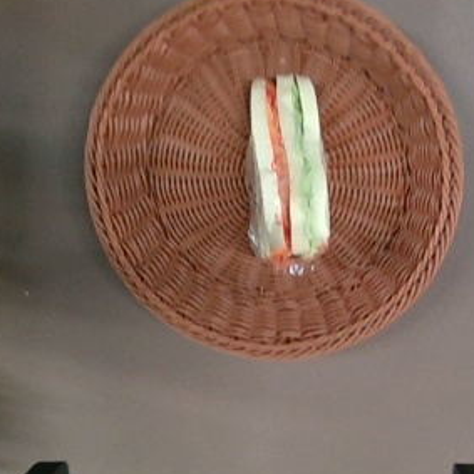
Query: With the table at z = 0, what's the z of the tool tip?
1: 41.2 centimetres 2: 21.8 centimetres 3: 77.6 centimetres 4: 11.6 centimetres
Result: 1
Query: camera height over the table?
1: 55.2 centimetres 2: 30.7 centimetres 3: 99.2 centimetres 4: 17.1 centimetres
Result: 1
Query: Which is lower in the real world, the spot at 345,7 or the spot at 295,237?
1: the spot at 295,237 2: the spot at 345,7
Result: 2
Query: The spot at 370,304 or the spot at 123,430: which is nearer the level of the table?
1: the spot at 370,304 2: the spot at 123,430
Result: 2
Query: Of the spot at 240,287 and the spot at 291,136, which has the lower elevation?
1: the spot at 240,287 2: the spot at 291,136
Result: 1
